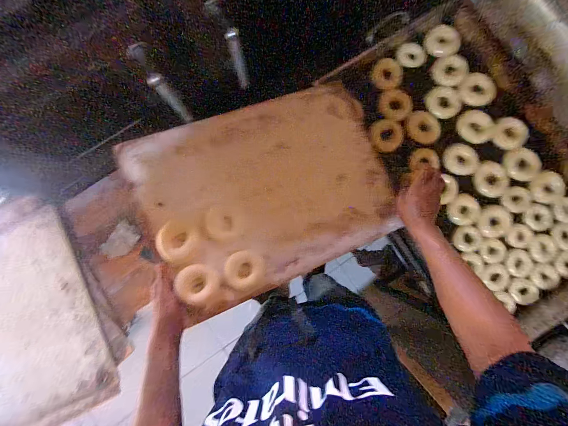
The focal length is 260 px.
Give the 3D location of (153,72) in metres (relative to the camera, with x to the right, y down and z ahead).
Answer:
(-0.274, -0.296, 0.556)

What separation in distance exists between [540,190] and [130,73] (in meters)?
1.088

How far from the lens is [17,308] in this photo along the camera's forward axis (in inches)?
32.51

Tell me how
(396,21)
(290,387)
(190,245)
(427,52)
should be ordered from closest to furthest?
(290,387) < (190,245) < (396,21) < (427,52)

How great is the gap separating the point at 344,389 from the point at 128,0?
70.9 centimetres

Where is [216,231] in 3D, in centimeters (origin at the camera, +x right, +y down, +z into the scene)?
(-14.9, 4.0, 58.1)

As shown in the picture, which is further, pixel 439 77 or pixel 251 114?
pixel 439 77

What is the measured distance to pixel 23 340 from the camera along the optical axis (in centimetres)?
82.7

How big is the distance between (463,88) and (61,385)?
149.6 cm

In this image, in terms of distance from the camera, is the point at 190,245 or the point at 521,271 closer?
the point at 190,245

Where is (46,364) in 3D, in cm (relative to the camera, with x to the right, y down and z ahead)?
(-73.9, 47.3, 82.5)

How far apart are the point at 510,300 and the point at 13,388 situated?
4.887ft

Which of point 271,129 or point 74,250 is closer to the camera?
point 271,129

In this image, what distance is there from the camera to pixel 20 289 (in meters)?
0.833

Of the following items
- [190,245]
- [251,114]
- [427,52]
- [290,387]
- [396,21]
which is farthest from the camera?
[427,52]

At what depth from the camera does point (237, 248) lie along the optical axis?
0.582m

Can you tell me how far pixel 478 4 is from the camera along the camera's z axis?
0.719 meters

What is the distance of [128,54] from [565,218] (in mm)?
1198

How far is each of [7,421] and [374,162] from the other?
130.6 cm

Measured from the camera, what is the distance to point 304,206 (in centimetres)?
65.1

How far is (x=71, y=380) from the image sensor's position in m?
0.803

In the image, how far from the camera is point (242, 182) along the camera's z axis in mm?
631

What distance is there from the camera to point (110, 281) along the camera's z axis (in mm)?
878
